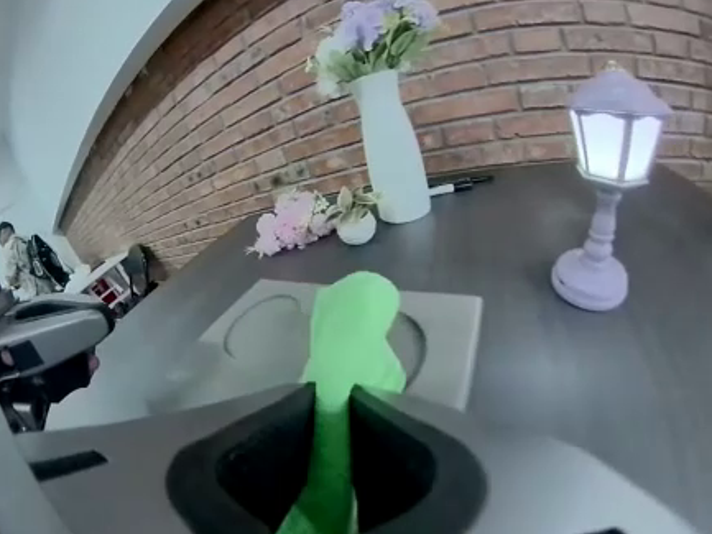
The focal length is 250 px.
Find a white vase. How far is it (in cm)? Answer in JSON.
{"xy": [390, 145], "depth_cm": 35.3}
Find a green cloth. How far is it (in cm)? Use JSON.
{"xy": [354, 311], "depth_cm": 11.5}
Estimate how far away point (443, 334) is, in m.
0.146
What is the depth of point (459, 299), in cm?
16.4
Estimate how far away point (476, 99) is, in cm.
42.9
